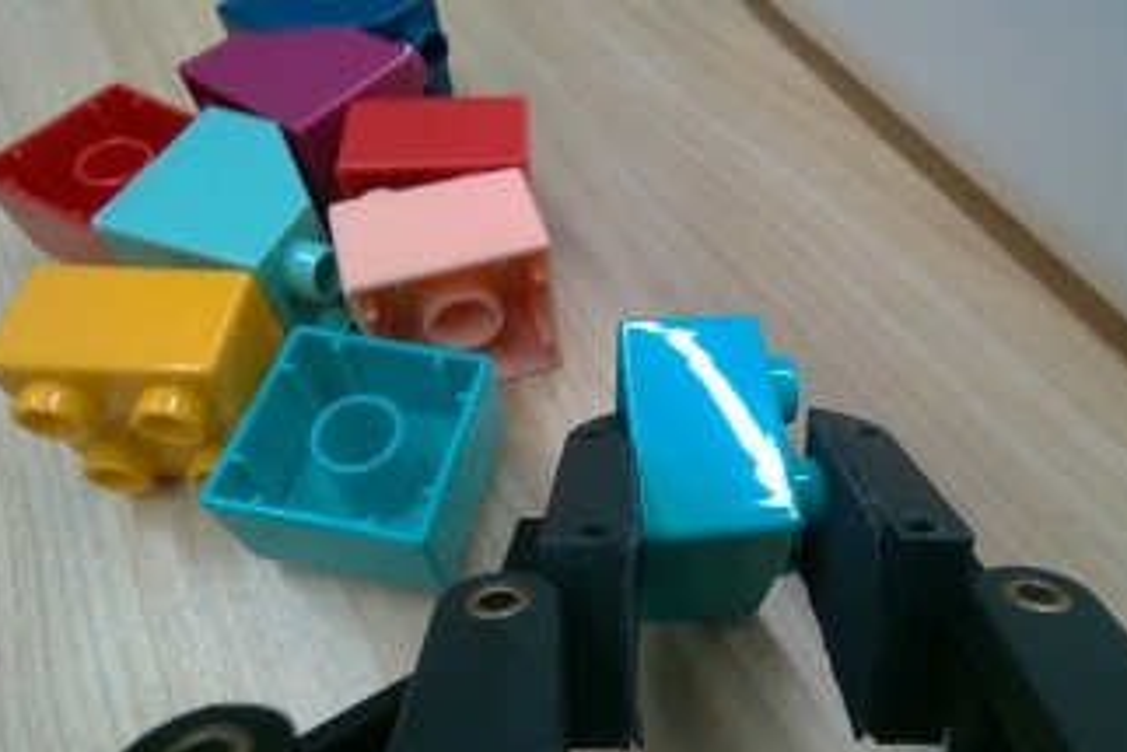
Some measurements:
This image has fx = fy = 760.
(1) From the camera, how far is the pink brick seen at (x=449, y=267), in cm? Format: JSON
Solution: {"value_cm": 11.4}
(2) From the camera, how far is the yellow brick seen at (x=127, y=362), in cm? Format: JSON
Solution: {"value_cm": 10.1}
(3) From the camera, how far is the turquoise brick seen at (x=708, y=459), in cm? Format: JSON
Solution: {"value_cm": 8.2}
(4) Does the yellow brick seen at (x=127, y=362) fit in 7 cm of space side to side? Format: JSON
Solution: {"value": true}
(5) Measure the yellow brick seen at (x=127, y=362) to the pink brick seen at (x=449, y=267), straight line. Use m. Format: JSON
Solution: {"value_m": 0.045}
